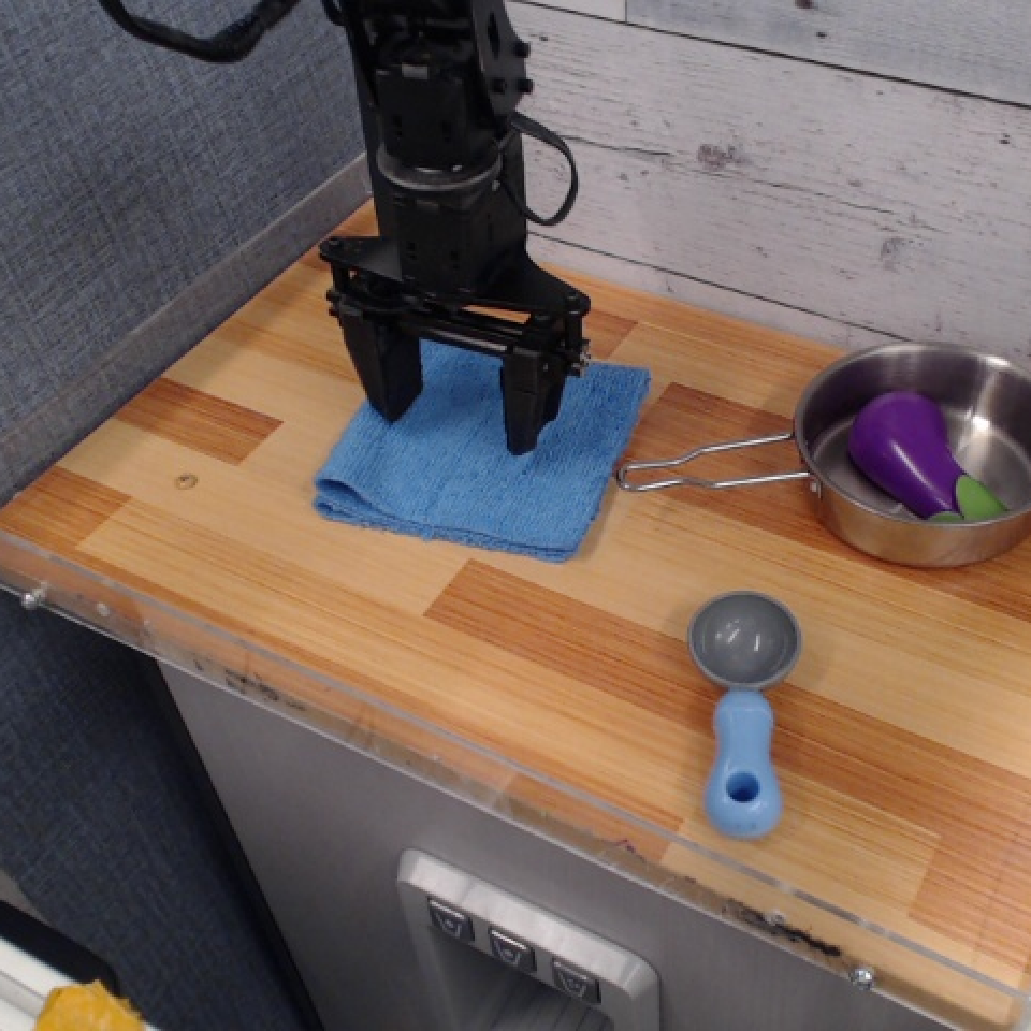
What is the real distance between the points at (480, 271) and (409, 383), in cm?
7.8
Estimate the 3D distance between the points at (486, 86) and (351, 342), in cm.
12.0
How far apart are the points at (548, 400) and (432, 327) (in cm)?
5.1
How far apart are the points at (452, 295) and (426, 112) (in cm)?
6.5
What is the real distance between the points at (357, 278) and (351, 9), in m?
0.106
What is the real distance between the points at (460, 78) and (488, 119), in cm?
2.1
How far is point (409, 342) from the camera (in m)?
0.498
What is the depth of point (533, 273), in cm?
45.4
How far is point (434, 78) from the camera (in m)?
0.393
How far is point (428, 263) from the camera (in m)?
0.441
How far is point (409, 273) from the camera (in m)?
0.448
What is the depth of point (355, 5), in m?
0.390
